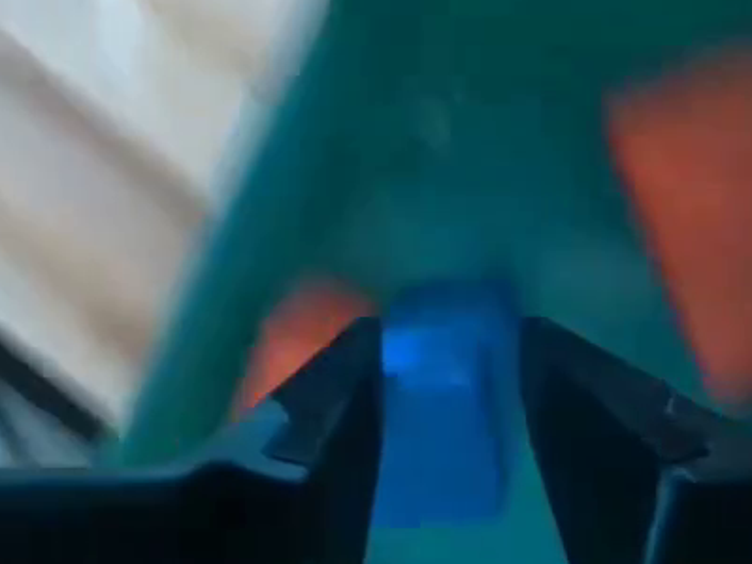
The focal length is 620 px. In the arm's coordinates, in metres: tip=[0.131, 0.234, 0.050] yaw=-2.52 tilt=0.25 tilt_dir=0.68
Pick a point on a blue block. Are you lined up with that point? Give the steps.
Blue block: pixel (440, 389)
Going straight down, the gripper lands at: (498, 229)
Offset right in the picture ~ -0.004 m
Offset up in the picture ~ -0.008 m
Picture right, in the arm's axes = (cos(yaw), sin(yaw)) = (cos(-2.52), sin(-2.52)) = (-0.813, -0.582)
Picture up, in the arm's axes = (-sin(yaw), cos(yaw)) = (0.582, -0.813)
Move = offset right * picture right + offset up * picture up = -0.004 * (-0.813, -0.582) + (-0.008) * (0.582, -0.813) = (-0.001, 0.009) m
New position = tip + move = (0.131, 0.234) + (-0.001, 0.009) = (0.130, 0.243) m
Distance to move = sqrt((-0.001)**2 + 0.009**2) = 0.009 m
Lined up (within 0.02 m)? 0.009 < 0.02, so yes
